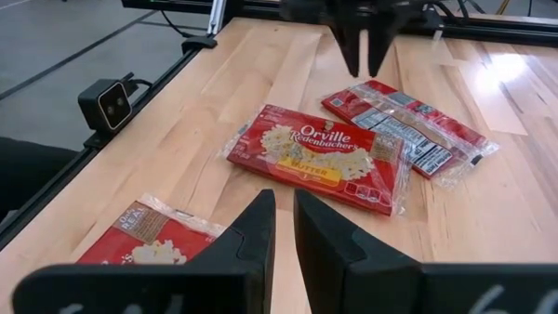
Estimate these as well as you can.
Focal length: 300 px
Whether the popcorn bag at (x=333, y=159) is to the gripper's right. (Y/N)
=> Y.
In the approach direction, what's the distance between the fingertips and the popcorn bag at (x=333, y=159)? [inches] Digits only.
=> 7
